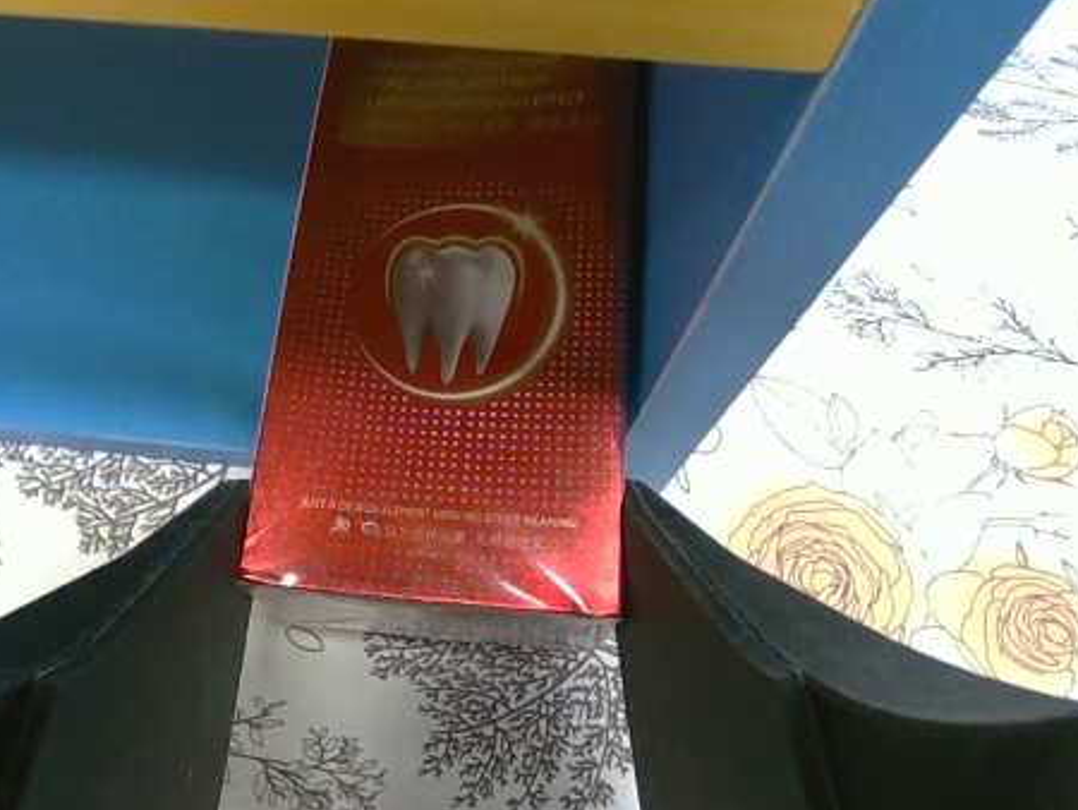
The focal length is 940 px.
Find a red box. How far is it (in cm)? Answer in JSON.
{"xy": [444, 427], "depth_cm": 14.0}
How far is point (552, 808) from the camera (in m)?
0.171
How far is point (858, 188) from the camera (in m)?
0.082
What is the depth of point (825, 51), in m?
0.067
